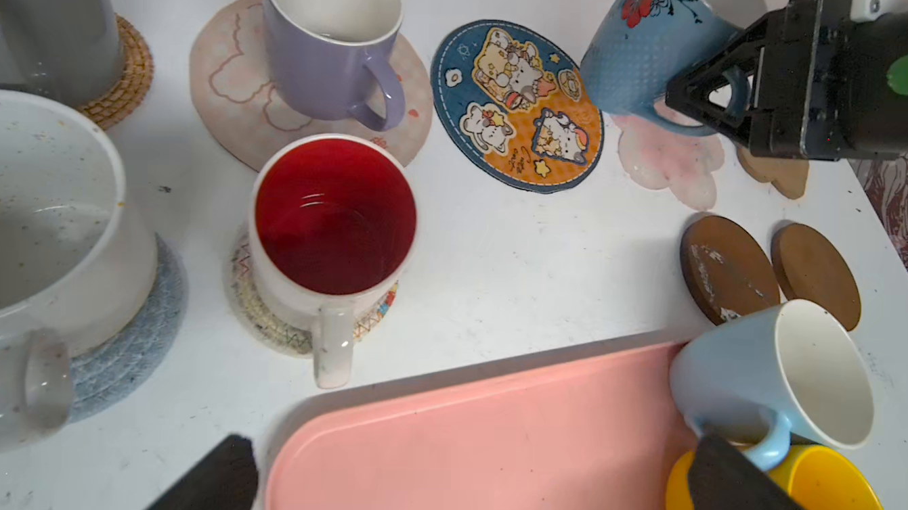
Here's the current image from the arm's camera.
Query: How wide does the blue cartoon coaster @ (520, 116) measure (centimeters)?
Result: Around 17.7 cm, I'd say.
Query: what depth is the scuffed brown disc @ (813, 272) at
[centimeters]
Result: I'd say 47.5 cm.
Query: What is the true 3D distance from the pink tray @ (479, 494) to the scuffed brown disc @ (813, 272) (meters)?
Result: approx 0.416 m
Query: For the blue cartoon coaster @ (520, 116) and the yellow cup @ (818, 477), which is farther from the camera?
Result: The blue cartoon coaster, it's more distant.
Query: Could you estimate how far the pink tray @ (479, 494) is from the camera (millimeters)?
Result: The camera is 276 mm from the pink tray @ (479, 494).
